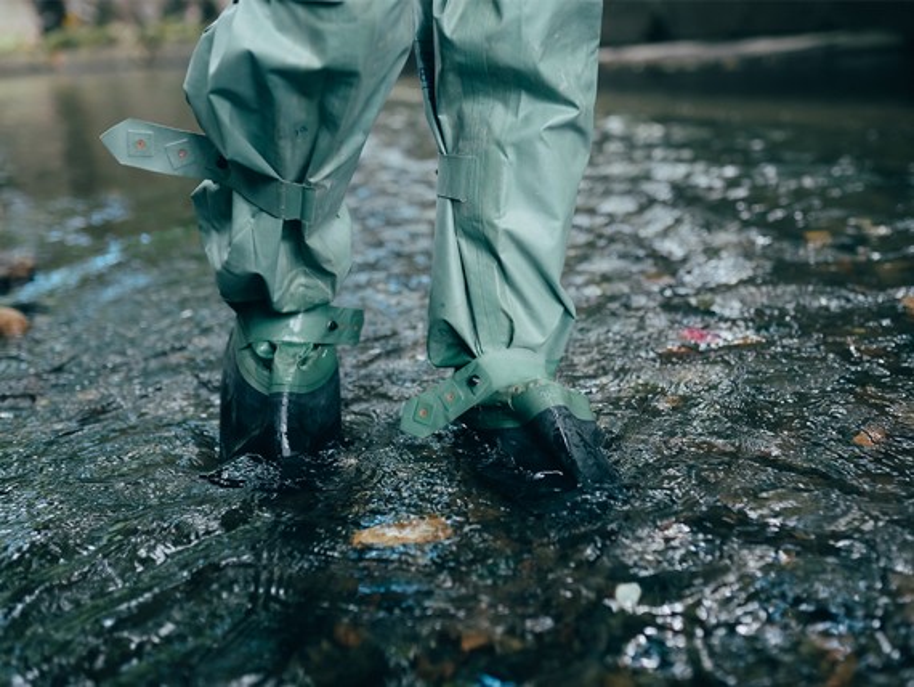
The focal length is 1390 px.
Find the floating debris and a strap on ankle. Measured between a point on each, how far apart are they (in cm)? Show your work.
Floating debris: pixel (404, 533), depth ≈ 119.6 cm
Strap on ankle: pixel (470, 389), depth ≈ 127.5 cm
Gap across the image ≈ 13.5 cm
Depth gap = 127.5 − 119.6 = 7.9 cm
Total distance = √(gap across the image² + depth gap²) = √(13.5² + 7.9²) = 15.6 cm
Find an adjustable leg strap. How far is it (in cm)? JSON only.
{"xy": [207, 166], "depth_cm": 126.5}
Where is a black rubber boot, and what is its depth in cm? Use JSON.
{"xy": [276, 414], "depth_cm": 131.4}
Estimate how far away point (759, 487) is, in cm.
124.3
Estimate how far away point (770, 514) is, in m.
1.198
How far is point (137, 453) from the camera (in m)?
1.386
